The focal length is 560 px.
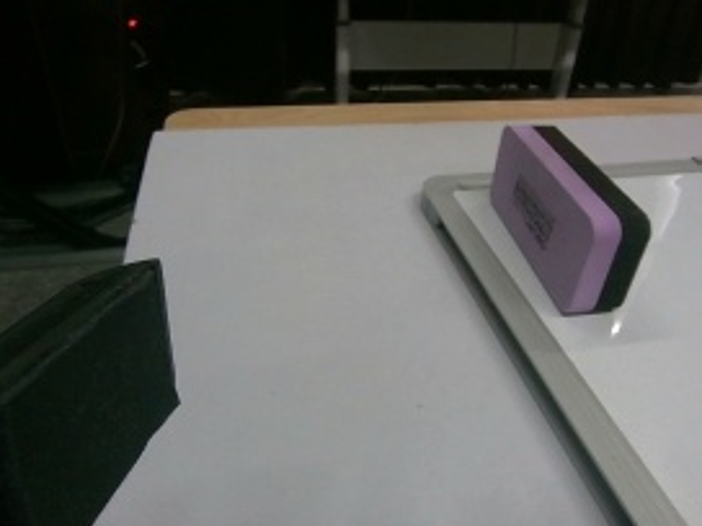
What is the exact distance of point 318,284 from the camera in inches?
11.07

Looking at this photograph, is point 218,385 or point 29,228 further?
point 29,228

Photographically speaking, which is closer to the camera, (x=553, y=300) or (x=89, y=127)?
(x=553, y=300)

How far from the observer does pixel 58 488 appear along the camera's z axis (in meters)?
0.065

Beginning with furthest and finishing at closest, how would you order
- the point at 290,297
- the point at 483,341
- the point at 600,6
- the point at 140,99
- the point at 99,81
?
the point at 600,6, the point at 140,99, the point at 99,81, the point at 290,297, the point at 483,341

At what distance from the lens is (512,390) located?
226 millimetres

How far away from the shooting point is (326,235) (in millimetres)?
316

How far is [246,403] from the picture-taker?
0.222 m

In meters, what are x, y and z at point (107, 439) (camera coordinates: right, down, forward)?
(-0.031, 0.022, 0.073)

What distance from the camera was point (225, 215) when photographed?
33.3cm

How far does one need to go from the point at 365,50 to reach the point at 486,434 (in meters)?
1.699

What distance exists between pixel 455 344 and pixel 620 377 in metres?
0.070

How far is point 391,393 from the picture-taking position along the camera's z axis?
22.6cm

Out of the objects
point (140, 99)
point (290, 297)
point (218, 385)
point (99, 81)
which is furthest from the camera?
point (140, 99)

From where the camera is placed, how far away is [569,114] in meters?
0.530

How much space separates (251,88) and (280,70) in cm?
12.2

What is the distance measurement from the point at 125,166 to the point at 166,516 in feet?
4.716

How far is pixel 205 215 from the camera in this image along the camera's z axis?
33.2cm

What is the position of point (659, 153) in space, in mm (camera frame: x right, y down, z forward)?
(239, -85, 416)

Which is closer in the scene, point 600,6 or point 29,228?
point 29,228

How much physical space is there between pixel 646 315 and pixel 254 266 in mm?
193

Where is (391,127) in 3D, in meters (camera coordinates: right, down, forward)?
(0.032, -0.107, 0.441)

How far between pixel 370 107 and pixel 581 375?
0.374 metres
